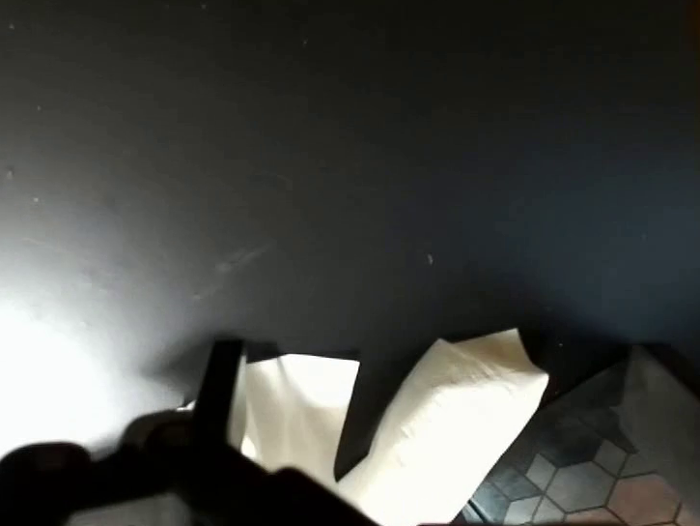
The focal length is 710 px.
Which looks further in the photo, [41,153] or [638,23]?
[638,23]

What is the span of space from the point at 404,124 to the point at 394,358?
0.10m

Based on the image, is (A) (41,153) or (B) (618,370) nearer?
(A) (41,153)

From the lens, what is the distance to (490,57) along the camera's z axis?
0.27 metres

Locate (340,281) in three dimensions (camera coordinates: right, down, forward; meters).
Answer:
(-0.004, 0.007, 0.276)

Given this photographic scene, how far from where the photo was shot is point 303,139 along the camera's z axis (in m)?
0.25

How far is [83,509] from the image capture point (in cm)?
9.7

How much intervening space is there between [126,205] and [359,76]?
9.3 cm

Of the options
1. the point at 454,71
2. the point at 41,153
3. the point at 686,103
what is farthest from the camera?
the point at 686,103

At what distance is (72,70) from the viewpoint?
0.704ft

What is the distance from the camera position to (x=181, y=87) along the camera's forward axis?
9.02 inches

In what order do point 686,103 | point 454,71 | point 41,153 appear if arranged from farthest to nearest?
point 686,103 → point 454,71 → point 41,153

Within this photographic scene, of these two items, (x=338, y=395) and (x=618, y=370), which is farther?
(x=618, y=370)

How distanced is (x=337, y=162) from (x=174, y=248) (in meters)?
0.07

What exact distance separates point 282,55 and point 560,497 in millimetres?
202

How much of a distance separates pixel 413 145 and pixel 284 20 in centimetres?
6.7

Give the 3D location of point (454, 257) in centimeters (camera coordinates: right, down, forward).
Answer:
(4.2, -0.2, 29.4)

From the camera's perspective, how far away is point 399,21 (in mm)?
253

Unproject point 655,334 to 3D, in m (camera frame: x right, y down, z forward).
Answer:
(0.147, 0.035, 0.354)

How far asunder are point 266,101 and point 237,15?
2.9 centimetres

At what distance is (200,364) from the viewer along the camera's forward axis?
263 mm

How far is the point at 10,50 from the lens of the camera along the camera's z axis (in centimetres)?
20.6

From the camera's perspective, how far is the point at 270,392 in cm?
27.8
